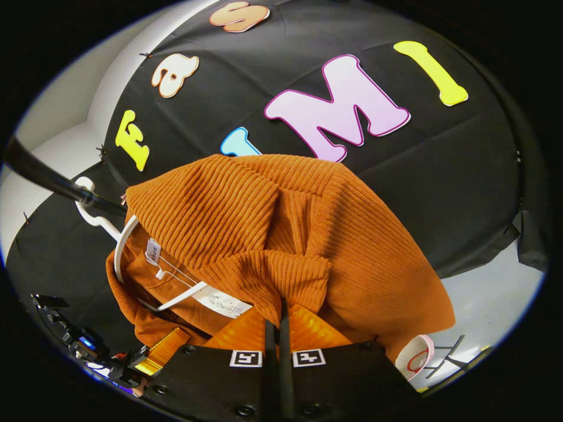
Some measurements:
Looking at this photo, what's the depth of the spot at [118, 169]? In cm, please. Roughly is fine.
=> About 77 centimeters from the camera.
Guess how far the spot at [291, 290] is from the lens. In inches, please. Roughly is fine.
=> Its depth is about 5 inches.
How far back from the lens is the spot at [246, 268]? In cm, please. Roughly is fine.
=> The depth is 10 centimeters.
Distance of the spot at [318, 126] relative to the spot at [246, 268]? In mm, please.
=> Close to 548 millimeters.
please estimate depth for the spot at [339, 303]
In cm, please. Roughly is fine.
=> Around 13 centimeters.
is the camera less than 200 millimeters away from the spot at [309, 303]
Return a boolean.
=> True
